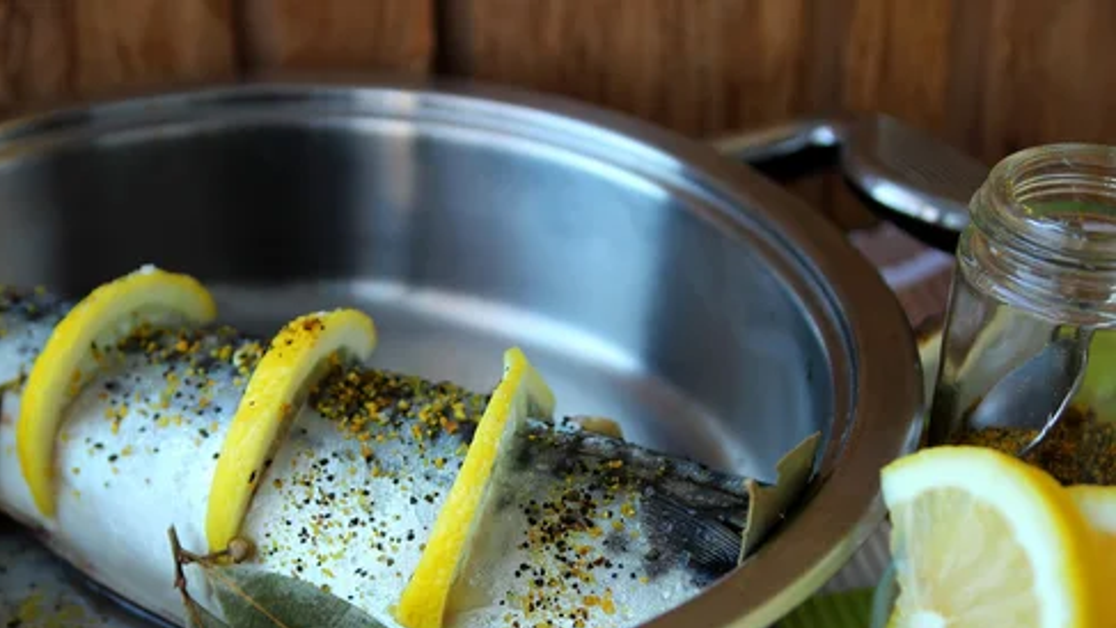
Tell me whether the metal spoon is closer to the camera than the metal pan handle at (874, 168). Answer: Yes.
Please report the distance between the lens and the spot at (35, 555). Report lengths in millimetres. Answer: About 575 mm.
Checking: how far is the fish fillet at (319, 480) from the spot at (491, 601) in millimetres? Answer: About 51 mm.
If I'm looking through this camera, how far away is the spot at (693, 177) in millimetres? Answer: About 608 mm.
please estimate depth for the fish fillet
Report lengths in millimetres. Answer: About 516 mm.
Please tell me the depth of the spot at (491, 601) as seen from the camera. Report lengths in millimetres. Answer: About 491 mm.
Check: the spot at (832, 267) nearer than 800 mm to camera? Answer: Yes.
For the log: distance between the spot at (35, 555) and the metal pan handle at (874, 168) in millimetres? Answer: About 233 mm.
